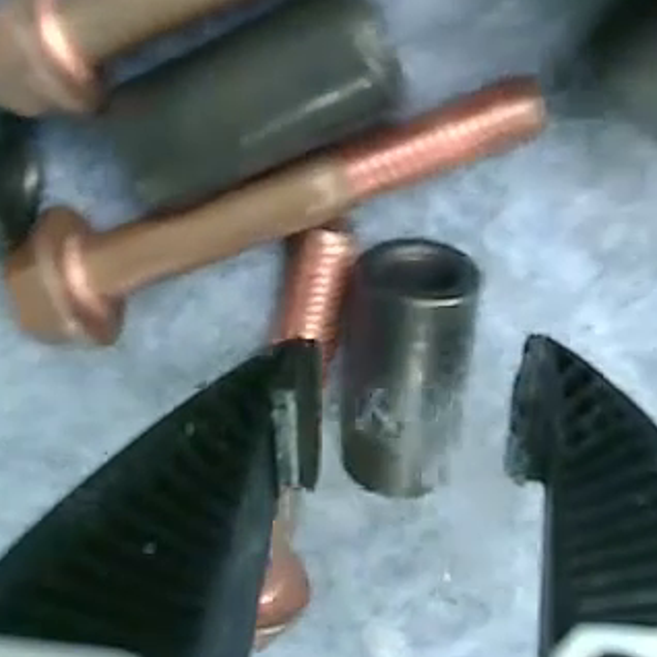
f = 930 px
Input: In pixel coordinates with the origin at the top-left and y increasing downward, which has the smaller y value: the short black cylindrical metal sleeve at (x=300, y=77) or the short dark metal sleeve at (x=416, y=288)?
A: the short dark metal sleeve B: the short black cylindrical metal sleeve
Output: B: the short black cylindrical metal sleeve
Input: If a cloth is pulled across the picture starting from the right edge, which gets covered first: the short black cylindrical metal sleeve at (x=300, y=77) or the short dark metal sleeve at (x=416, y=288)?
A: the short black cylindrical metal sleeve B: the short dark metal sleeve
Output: B: the short dark metal sleeve
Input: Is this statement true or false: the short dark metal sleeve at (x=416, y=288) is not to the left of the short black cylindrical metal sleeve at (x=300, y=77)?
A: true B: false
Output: A: true
